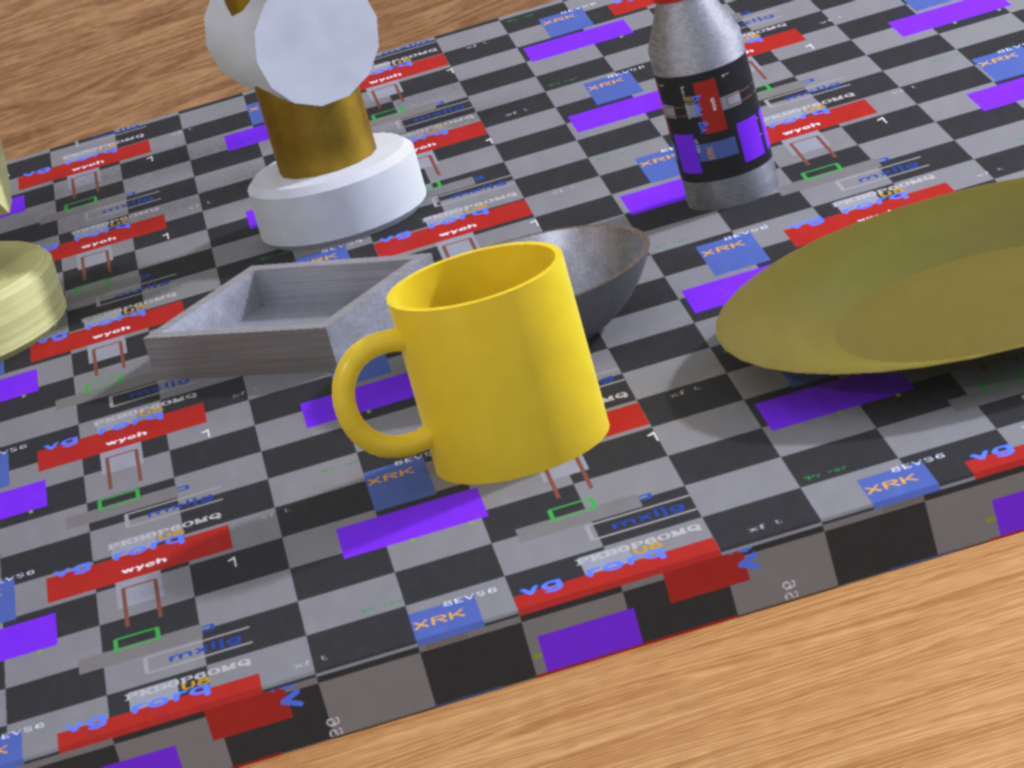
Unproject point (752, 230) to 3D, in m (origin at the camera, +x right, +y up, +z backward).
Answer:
(0.117, 0.075, -2.021)

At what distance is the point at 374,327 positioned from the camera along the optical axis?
6.589 ft

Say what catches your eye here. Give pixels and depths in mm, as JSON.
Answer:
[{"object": "tray", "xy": [281, 318], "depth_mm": 2081}]

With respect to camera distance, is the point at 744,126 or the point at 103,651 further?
the point at 744,126

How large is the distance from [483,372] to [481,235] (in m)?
0.389

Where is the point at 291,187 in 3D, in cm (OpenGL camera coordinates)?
(-11.7, 10.4, -219.1)

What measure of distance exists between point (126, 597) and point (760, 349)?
0.294 metres

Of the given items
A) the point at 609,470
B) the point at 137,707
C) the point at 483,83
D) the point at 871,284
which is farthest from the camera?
the point at 483,83

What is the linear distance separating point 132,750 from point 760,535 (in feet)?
0.856

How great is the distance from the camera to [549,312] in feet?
5.779

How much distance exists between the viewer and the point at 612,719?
3.263 meters

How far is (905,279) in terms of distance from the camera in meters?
1.874

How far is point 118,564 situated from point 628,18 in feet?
2.602

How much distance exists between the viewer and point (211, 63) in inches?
166.34

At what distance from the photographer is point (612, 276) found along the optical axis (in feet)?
6.211

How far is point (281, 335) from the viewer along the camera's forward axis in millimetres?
1993

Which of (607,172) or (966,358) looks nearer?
(966,358)

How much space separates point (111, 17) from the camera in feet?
13.700
